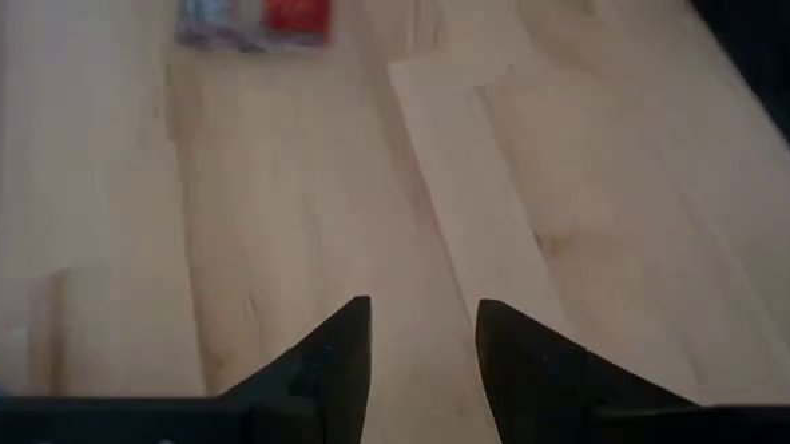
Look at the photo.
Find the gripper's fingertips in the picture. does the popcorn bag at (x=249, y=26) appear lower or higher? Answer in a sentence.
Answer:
In the picture, the popcorn bag at (x=249, y=26) appears higher than the gripper's fingertips.
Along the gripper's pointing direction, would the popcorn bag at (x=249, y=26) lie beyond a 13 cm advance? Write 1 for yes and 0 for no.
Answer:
1
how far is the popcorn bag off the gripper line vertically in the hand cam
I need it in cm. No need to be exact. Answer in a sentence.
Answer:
Offset is 10 cm up.
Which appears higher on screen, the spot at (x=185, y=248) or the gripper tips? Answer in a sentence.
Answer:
In the photo, the spot at (x=185, y=248) appears higher than the gripper tips.
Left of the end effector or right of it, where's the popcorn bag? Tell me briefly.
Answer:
Left.
